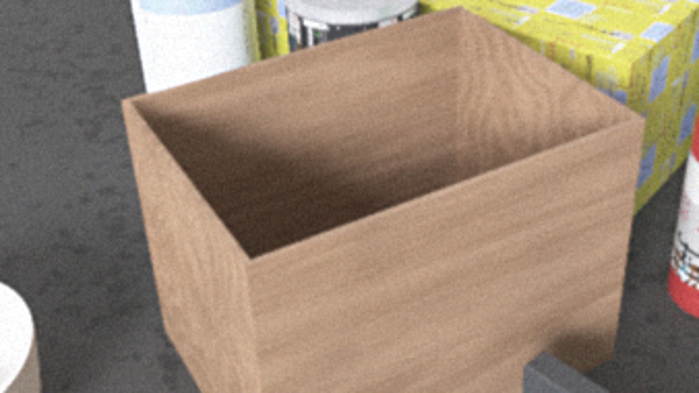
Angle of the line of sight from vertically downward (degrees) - 55°
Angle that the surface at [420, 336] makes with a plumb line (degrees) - 0°
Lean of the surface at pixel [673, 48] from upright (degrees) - 0°
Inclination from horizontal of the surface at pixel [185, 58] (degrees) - 90°
